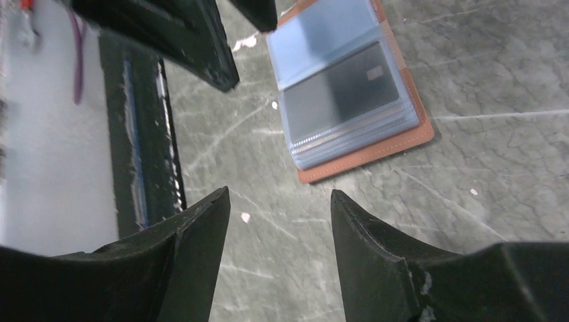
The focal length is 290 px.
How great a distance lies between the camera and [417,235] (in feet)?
0.639

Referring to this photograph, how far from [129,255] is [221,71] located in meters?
0.111

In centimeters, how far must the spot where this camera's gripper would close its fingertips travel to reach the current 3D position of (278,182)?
10.8

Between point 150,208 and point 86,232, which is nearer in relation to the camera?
point 150,208

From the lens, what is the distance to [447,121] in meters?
0.195

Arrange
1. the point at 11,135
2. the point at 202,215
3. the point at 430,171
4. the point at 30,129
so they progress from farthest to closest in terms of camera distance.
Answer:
the point at 11,135 > the point at 30,129 > the point at 430,171 > the point at 202,215

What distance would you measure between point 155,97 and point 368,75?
27.8cm

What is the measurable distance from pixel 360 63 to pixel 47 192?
546 mm

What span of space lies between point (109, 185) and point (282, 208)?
0.888 feet

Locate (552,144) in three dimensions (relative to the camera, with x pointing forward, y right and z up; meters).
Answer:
(0.166, 0.152, 0.009)

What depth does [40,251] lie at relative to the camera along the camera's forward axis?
467mm

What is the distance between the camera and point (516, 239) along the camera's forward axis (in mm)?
168

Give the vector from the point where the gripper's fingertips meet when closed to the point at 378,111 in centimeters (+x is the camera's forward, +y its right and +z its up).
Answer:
(4.8, 6.6, 5.1)

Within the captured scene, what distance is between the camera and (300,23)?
0.257 metres

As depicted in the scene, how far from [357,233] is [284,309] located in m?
0.180

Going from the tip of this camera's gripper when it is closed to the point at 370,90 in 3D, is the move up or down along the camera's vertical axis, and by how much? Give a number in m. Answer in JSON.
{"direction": "up", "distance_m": 0.067}

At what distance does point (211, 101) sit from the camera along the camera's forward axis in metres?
0.314

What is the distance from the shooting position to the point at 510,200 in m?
0.172

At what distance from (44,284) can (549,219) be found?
21.9cm

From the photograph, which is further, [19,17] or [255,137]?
[19,17]

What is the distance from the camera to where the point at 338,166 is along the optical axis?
221 mm

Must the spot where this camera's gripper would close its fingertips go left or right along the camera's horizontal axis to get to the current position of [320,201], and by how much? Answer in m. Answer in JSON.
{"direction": "right", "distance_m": 0.030}

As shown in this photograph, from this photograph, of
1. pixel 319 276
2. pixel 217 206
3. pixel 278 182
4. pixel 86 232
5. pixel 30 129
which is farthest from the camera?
pixel 30 129

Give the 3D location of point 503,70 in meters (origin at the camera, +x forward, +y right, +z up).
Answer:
(0.183, 0.136, 0.057)

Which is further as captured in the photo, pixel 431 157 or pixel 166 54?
pixel 431 157

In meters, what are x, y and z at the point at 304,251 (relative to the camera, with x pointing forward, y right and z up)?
(0.235, 0.012, -0.074)

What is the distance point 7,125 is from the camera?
63.1 centimetres
